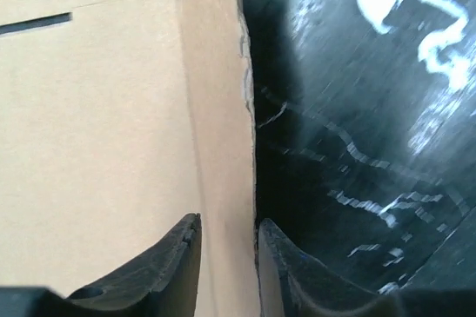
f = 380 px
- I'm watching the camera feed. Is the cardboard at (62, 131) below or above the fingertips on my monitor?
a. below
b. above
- b
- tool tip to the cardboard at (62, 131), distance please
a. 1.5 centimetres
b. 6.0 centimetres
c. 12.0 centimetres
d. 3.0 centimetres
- c
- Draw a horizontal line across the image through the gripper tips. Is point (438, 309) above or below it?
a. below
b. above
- a
